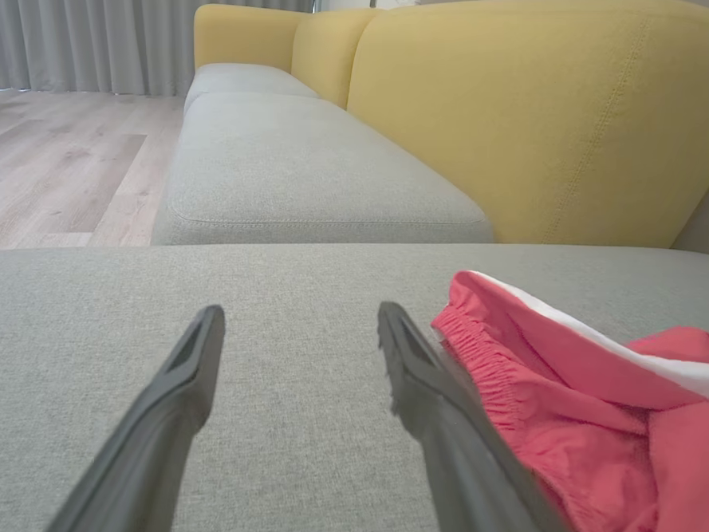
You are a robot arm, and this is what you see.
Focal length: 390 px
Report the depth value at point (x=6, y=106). Approximately 2.300 metres
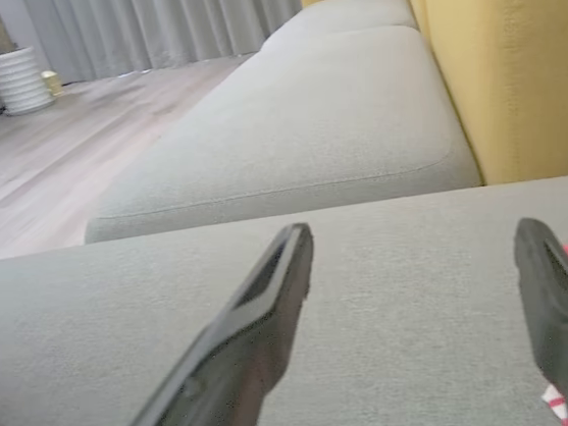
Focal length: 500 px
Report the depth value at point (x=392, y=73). Approximately 0.975 metres
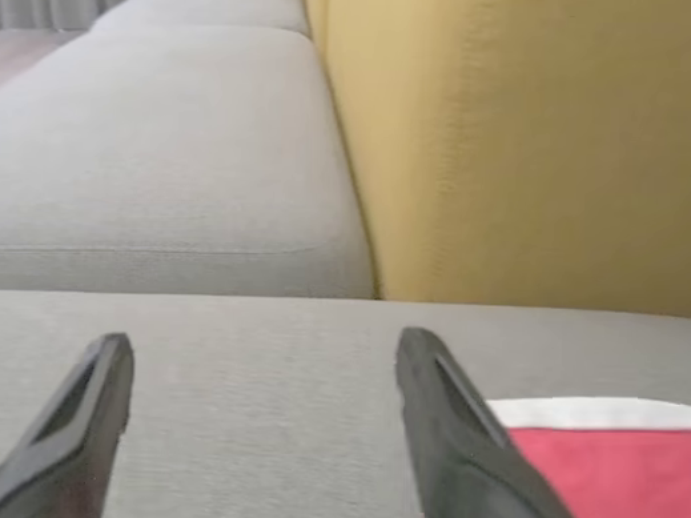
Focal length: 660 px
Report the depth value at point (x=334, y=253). Approximately 0.629 metres
